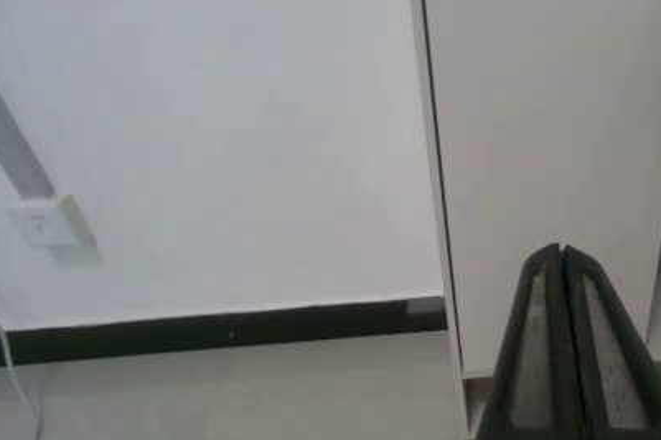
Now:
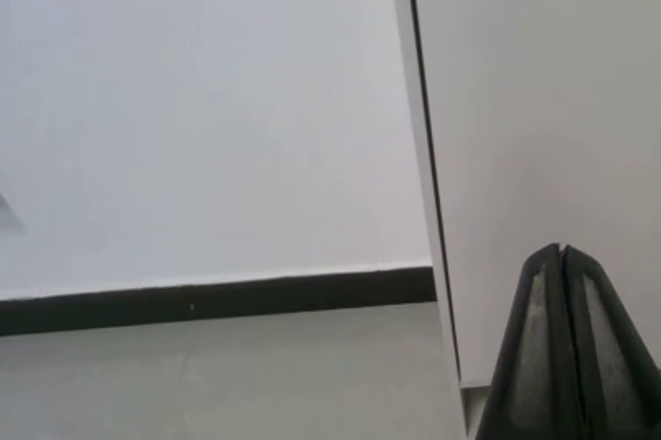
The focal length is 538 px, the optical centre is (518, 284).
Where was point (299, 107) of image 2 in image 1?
[335, 160]
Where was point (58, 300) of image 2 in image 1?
[119, 328]
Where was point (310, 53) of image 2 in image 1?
[347, 118]
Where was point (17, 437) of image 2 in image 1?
out of view
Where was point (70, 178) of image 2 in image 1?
[147, 220]
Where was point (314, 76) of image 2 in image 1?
[348, 135]
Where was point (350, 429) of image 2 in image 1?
[368, 431]
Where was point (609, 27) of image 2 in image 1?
[564, 76]
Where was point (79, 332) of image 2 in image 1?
[132, 358]
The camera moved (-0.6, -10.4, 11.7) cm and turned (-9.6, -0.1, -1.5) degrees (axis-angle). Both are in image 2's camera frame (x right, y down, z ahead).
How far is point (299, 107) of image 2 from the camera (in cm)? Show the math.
Same point in image 1: (335, 160)
Lens distortion: small
Corrected for the turn = (335, 160) rotated by (9.6, 0.1, 1.5) degrees = (331, 55)
Disparity in y = 55 - 107 = -52 px
Pixels from centre = 55 - 284 = -229 px
Depth = (focal length * move down - pixels from centre * move ahead) / disparity = (538 * (-10.4) - (-229) * 11.7) / (-52) = (-5595.2 - (-2679.3)) / (-52) = -2915.9 / (-52) = 56.1 cm
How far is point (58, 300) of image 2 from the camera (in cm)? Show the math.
Same point in image 1: (119, 328)
Lens distortion: too large to triangulate
Estimated depth ≈ 68.6 cm
